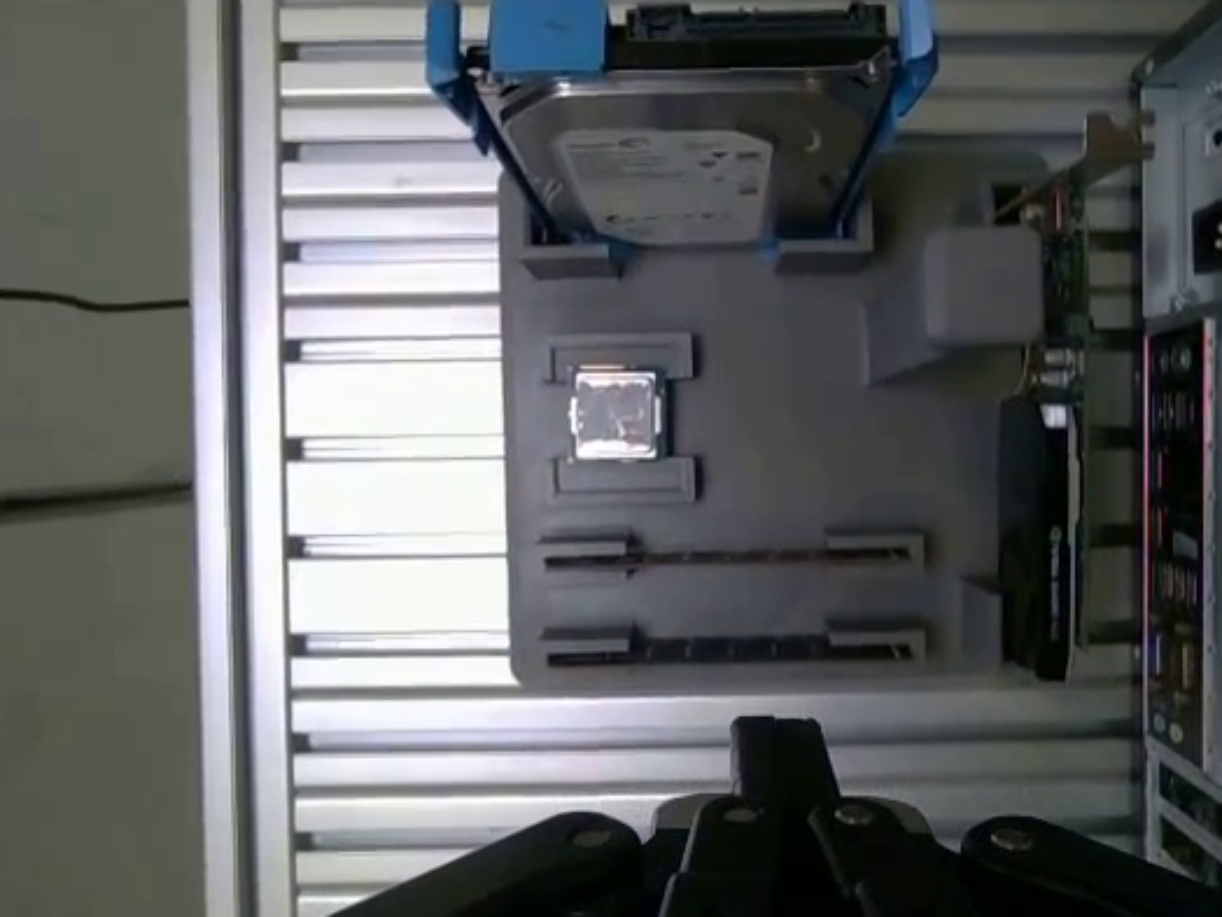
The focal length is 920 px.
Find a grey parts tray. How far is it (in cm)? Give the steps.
Pixel: (801, 535)
Endpoints: (755, 253), (769, 680)
Span in the image = sqrt((769 - 755)^2 + (680 - 253)^2) = 427 px
True span: about 16.7 cm
Depth = focal length * true span / span in the image = 920 * 16.7 / 427 = 36.0 cm
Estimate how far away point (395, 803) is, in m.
0.37
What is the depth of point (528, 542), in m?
0.36
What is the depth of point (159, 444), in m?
1.16
